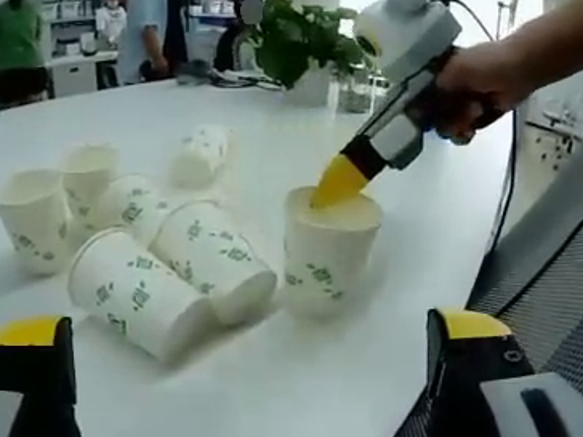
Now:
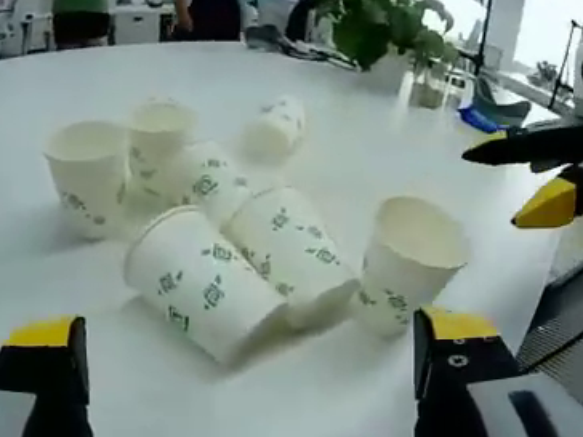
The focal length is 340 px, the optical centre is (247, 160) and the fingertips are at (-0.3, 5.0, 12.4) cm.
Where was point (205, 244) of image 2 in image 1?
[130, 257]
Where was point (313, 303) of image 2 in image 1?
[231, 295]
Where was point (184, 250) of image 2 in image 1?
[113, 265]
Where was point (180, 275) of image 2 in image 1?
[112, 286]
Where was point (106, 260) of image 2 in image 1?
[57, 291]
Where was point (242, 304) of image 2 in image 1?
[168, 304]
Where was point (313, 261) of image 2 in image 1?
[226, 260]
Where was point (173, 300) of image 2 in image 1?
[109, 307]
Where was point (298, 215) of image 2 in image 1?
[211, 224]
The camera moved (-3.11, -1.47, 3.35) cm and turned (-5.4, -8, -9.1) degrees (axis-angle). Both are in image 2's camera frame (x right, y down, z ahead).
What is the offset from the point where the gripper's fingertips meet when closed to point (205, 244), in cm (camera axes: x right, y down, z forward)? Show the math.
In image 1: (130, 257)
Lens distortion: too large to triangulate
Depth by eye ≈ 19.0 cm
Right of the camera = (x − centre x) × depth / focal length = (205 − 247) × 19.0 / 340 = -2.3 cm
Down from the camera = (y − centre y) × depth / focal length = (244 − 160) × 19.0 / 340 = 4.7 cm
Offset = (right, down, depth) − fingertips = (-2.3, 4.7, 19.0) − (-0.3, 5.0, 12.4) = (-2.0, -0.3, 6.6) cm
Would closing now pinch that exact spot? no
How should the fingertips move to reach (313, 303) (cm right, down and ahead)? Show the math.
In image 1: (231, 295)
Lens distortion: too large to triangulate
Depth by eye ≈ 19.0 cm
Right of the camera ≈ 4.0 cm
Down from the camera ≈ 8.7 cm
Offset = (right, down, depth) − fingertips = (4.0, 8.7, 19.0) − (-0.3, 5.0, 12.4) = (4.3, 3.7, 6.6) cm
Would closing now pinch that exact spot? no
